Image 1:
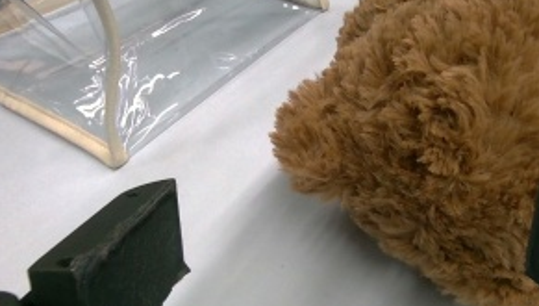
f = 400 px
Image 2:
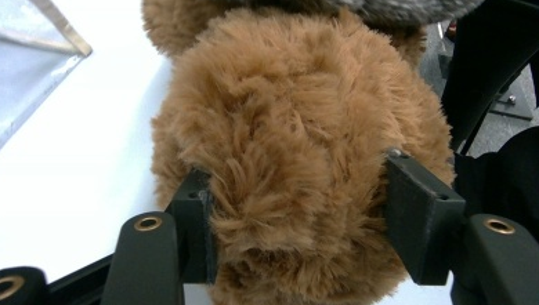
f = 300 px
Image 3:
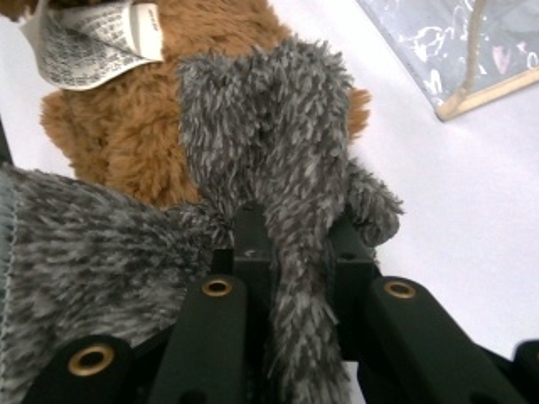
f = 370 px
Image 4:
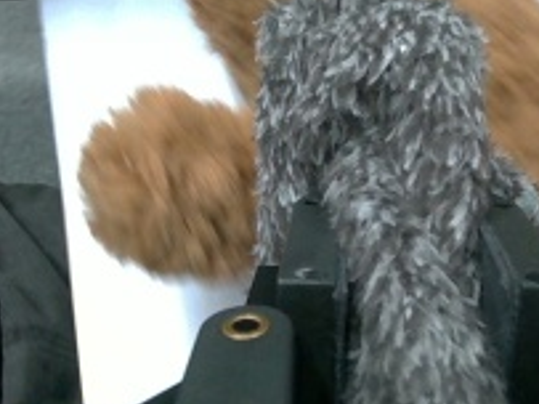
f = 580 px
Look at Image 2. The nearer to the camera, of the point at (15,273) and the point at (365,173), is the point at (15,273).
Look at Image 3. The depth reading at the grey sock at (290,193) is 9.5 cm.
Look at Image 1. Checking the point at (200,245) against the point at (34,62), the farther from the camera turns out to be the point at (34,62).
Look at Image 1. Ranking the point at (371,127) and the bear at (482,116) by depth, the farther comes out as the point at (371,127).
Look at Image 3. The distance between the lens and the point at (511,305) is 23.1 cm.
